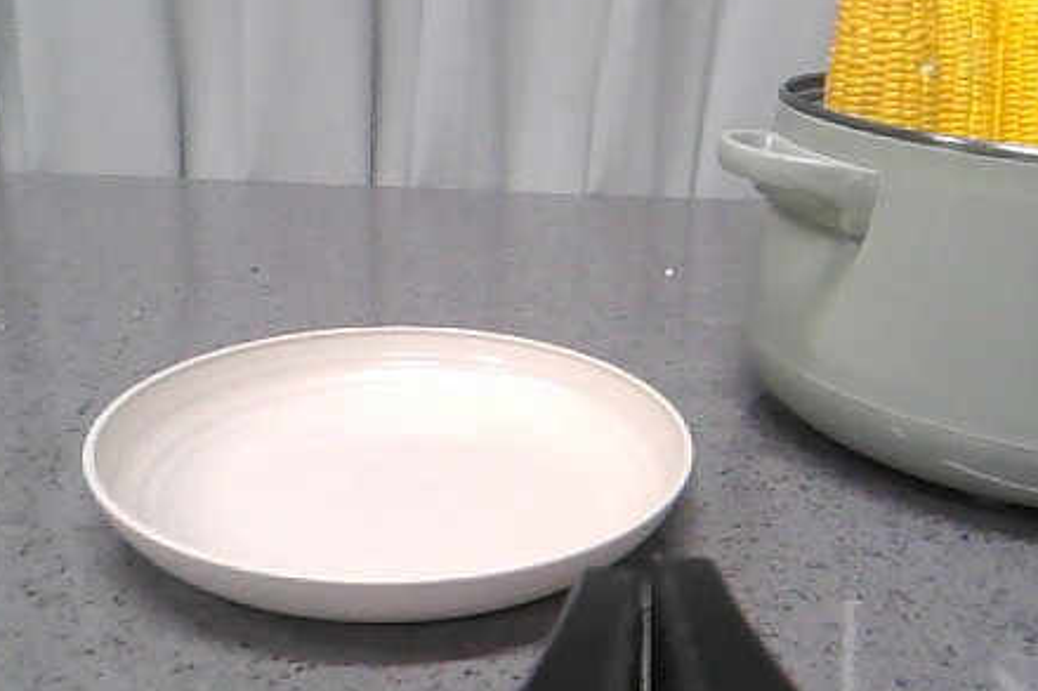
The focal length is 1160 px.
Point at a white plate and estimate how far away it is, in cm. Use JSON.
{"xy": [385, 472], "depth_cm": 41.0}
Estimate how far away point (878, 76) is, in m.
0.472
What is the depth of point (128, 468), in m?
0.376
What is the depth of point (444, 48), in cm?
82.4
